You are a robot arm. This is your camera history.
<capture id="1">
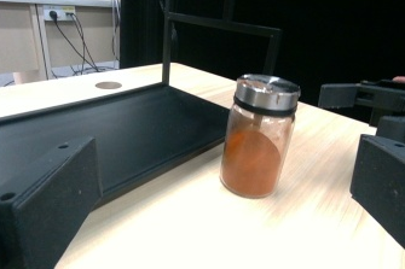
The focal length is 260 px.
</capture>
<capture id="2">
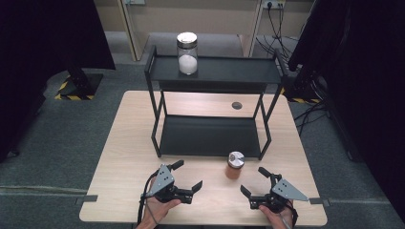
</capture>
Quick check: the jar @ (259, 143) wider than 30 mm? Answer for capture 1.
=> Yes.
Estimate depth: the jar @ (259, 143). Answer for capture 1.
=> About 225 mm from the camera.
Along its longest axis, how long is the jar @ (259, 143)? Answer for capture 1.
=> Roughly 114 mm.
